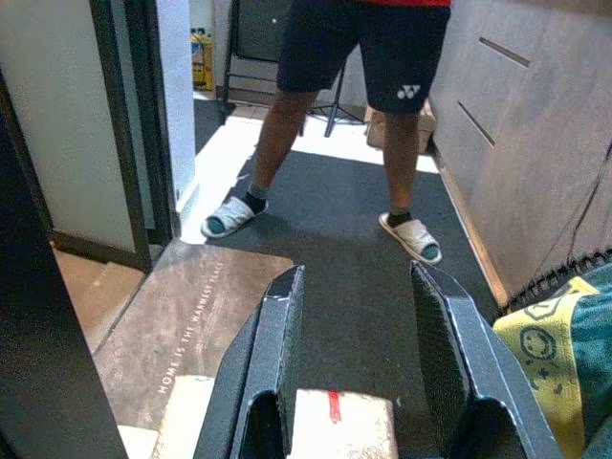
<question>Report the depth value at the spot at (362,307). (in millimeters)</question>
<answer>1038 mm or so.</answer>
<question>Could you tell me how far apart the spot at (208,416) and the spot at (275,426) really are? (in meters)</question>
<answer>I'd say 0.012 m.</answer>
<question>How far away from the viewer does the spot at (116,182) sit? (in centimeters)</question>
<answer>Approximately 91.7 cm.</answer>
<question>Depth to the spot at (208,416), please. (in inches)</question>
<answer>About 2.7 in.</answer>
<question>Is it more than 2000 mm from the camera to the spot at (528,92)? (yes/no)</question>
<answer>no</answer>
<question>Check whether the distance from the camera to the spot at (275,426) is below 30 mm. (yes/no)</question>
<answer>no</answer>
